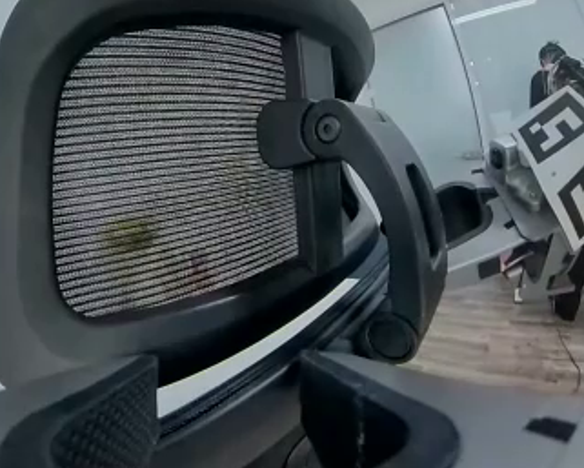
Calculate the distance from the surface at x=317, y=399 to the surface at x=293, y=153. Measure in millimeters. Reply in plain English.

A string stretched from the surface at x=317, y=399 to the surface at x=293, y=153 would measure 93 millimeters.

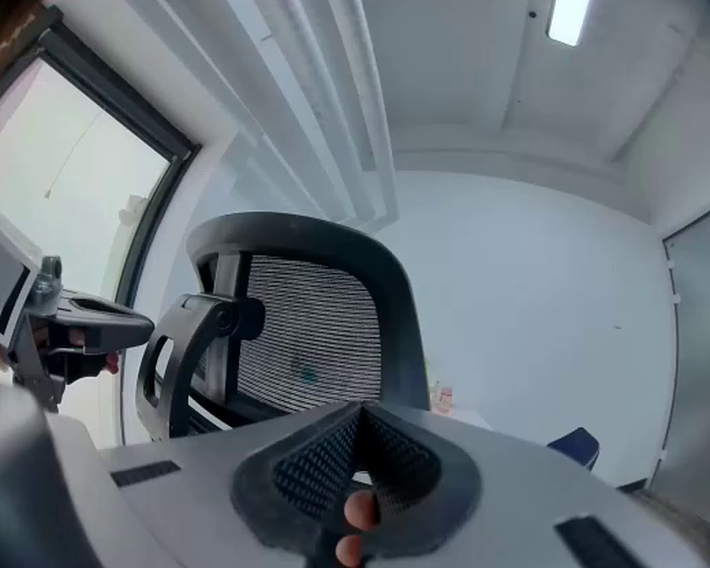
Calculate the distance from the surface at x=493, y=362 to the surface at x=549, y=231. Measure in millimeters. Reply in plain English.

A string stretched from the surface at x=493, y=362 to the surface at x=549, y=231 would measure 1021 millimeters.

